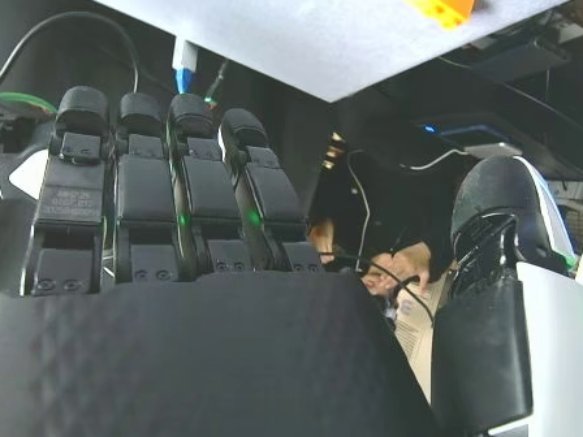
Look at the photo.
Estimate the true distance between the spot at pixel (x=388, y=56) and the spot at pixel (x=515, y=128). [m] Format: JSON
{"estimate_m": 0.590}
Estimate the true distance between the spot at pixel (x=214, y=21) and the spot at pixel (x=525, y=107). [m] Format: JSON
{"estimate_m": 0.657}
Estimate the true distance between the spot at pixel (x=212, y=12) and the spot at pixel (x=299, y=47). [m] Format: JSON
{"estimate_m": 0.087}
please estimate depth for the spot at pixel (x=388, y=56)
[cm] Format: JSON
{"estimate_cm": 36.6}
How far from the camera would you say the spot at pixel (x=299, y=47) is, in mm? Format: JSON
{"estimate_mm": 406}
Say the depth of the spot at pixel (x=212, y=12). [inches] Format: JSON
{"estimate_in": 15.2}
